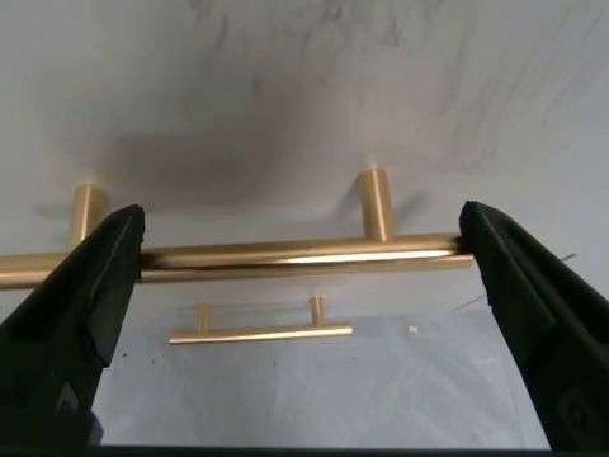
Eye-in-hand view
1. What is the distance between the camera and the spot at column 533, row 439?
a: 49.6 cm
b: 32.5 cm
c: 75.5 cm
a: 49.6 cm
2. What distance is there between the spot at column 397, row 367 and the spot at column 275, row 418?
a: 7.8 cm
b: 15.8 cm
b: 15.8 cm
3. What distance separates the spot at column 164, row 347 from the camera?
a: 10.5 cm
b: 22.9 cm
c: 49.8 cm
c: 49.8 cm
